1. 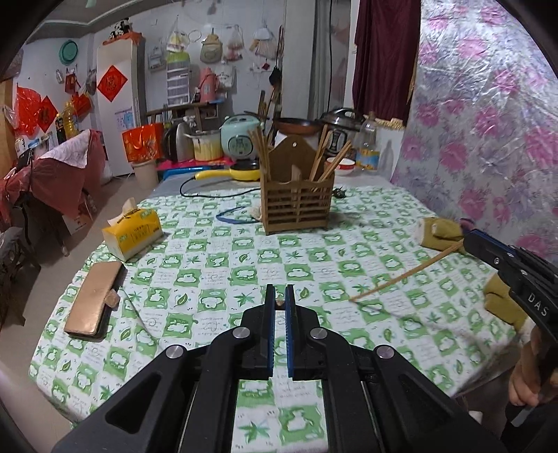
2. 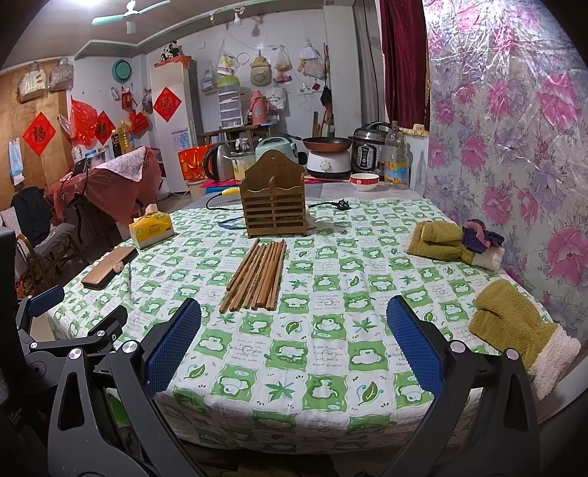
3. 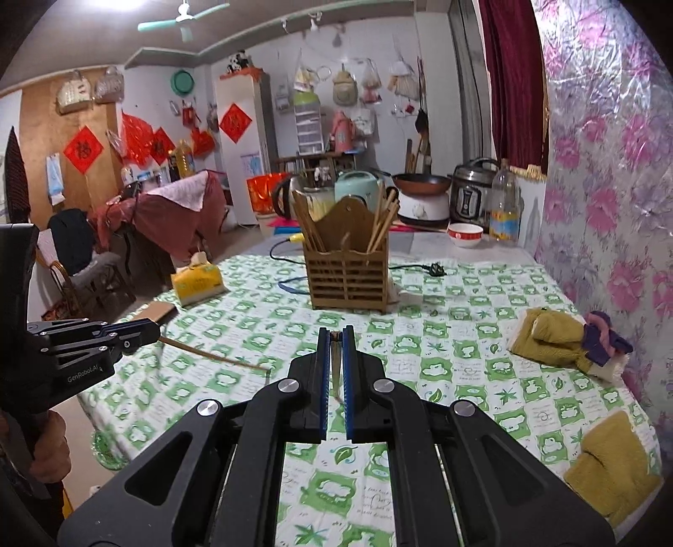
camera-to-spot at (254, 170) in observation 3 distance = 244.4 centimeters
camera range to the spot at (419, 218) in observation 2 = 56.5 centimeters
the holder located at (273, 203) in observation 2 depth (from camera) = 50.3 centimeters
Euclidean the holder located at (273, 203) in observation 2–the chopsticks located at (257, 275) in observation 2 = 18.5 centimeters
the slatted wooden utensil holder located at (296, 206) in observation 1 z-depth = 43.7 centimeters
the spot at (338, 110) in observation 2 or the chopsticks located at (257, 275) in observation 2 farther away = the spot at (338, 110) in observation 2
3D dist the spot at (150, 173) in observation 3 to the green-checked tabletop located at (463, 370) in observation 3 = 239.7 centimeters
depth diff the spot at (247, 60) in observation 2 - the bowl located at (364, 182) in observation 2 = 118.2 centimeters
